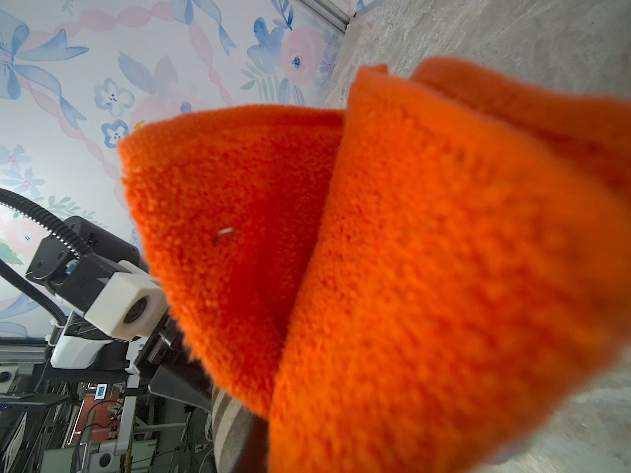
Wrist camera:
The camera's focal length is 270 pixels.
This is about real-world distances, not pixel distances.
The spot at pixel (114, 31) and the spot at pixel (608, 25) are 81.2 centimetres apart.
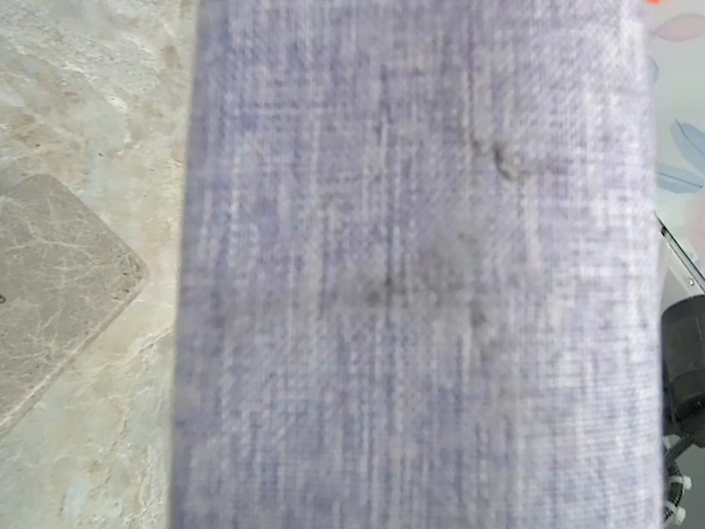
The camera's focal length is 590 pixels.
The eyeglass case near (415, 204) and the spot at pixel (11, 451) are 25.6 centimetres apart.
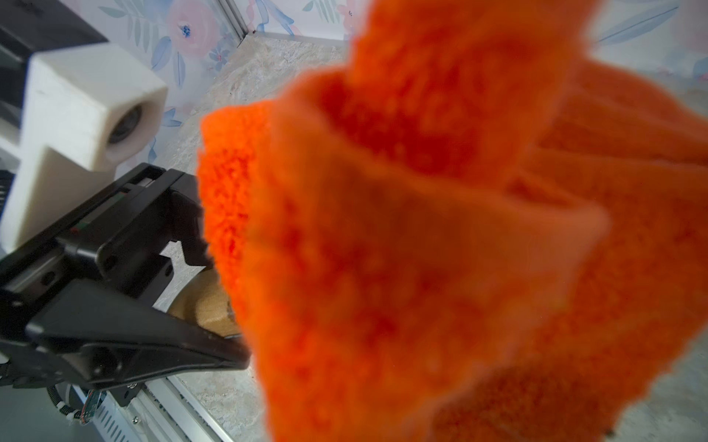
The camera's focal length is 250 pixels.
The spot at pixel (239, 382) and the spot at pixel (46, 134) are 39.2 centimetres apart.
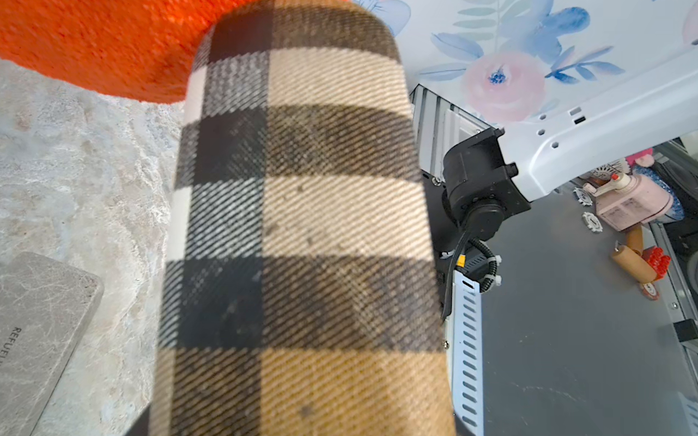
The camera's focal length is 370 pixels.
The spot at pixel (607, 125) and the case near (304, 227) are 33.1 centimetres apart.
